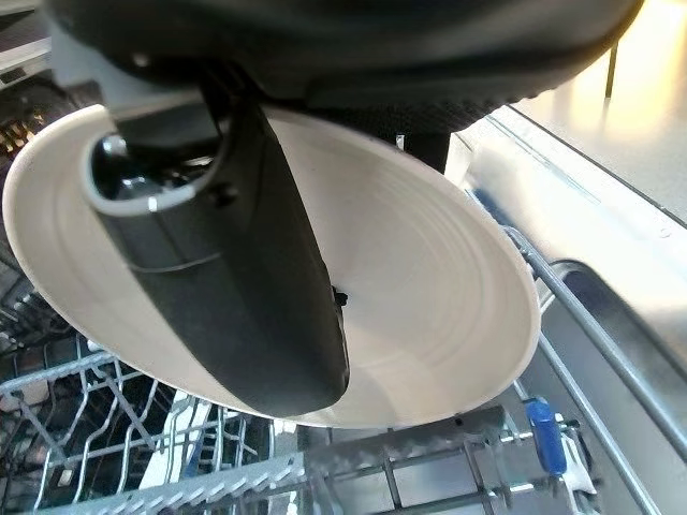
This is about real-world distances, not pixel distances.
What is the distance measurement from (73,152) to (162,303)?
0.212ft

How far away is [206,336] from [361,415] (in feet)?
0.49

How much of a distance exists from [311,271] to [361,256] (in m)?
0.07

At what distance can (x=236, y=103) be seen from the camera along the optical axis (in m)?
0.05

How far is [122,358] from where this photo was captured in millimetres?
164

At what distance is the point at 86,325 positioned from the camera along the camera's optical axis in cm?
14.8

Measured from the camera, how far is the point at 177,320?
0.221 ft

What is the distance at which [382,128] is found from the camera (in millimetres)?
67

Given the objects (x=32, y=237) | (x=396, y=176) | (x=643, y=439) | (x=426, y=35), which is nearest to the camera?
(x=426, y=35)

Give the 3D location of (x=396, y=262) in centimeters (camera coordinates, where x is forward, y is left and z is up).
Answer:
(13.1, -2.2, 0.3)

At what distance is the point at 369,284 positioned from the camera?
15.0cm

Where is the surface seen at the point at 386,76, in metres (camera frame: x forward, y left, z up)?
(0.053, -0.007, 0.031)

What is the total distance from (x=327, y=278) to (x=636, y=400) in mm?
172

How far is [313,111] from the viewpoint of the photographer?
6.1 centimetres

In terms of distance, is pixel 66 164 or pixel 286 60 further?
pixel 66 164

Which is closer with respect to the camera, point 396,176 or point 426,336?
point 396,176

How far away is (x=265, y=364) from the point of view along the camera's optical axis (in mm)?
73

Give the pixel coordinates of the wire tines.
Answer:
(392,484)
